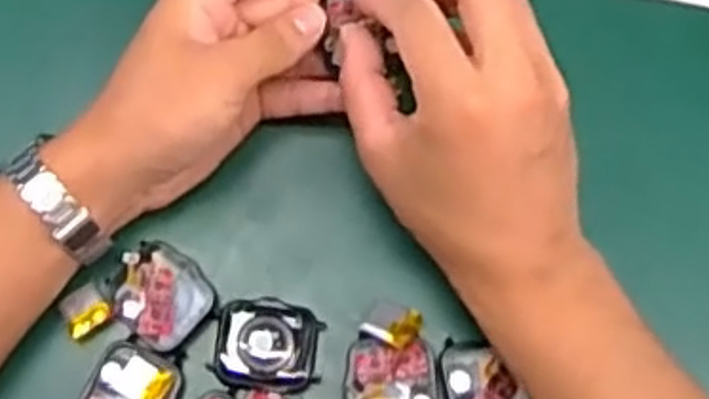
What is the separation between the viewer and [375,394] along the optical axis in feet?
1.519

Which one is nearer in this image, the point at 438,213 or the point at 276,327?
the point at 438,213

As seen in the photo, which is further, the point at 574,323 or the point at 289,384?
the point at 289,384

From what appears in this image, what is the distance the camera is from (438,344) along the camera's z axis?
18.87 inches

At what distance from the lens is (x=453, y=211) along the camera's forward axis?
419mm

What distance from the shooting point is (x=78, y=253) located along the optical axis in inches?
17.43

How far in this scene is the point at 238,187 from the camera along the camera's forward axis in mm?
497

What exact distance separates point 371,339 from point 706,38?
0.682 ft

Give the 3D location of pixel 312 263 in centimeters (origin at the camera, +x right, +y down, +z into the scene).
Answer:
(-1.9, 2.8, 49.2)

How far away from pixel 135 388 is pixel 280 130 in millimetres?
134

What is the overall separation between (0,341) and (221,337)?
0.093 metres

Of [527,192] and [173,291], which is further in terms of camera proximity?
[173,291]

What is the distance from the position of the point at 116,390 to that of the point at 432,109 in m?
0.183

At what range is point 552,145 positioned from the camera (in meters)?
0.417

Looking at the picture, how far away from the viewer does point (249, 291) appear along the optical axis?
0.482 meters

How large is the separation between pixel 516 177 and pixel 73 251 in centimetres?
18.0

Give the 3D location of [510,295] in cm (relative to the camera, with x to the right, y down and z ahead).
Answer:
(5.9, 3.6, 42.6)

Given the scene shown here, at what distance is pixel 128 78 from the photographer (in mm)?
440

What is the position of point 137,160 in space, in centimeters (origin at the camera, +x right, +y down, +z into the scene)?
(-8.8, -1.6, 43.7)

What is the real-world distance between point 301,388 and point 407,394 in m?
0.046

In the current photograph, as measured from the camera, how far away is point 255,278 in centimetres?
48.5
